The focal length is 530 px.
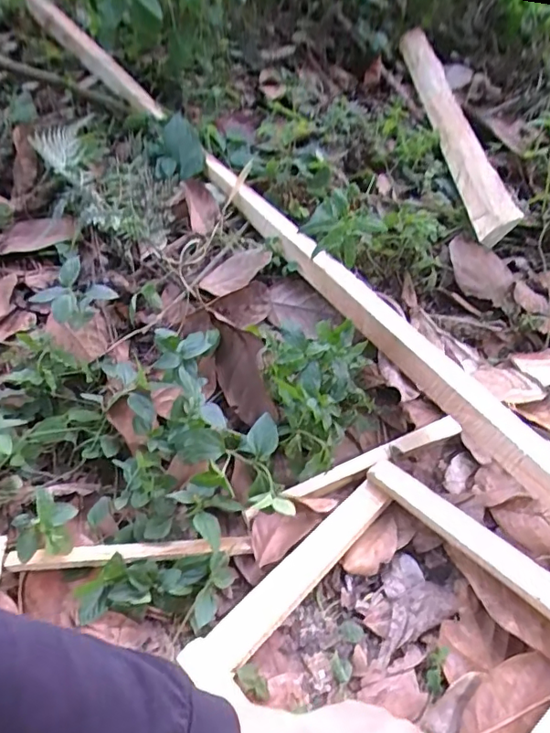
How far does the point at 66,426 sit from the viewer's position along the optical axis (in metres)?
0.533

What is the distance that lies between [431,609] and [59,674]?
0.341m

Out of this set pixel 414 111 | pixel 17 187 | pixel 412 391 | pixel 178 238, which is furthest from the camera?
pixel 414 111

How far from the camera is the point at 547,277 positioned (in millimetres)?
678

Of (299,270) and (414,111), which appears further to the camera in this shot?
(414,111)

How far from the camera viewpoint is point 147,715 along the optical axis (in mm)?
258

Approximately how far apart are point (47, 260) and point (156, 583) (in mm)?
437

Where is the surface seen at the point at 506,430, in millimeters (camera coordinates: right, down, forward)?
(216, 59, 492)

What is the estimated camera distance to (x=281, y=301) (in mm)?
639

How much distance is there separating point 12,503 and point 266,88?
2.522 ft

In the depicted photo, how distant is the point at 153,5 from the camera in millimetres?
751

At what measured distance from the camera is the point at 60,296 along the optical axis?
1.811 ft

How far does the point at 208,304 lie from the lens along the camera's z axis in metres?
0.617

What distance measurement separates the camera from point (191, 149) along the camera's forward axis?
29.00 inches

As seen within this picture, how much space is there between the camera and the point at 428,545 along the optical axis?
50.5 centimetres

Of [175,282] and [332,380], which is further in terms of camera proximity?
[175,282]

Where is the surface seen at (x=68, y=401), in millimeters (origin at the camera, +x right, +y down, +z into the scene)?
(-219, 37, 561)

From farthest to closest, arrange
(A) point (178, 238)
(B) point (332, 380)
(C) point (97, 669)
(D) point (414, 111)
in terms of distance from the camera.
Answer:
(D) point (414, 111), (A) point (178, 238), (B) point (332, 380), (C) point (97, 669)

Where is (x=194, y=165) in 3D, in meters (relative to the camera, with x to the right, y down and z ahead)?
(-0.111, -0.275, 0.726)

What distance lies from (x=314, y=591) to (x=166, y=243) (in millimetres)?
448

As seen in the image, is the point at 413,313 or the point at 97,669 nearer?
the point at 97,669

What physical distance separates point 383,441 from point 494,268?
0.295m

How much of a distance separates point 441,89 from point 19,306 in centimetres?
74.0
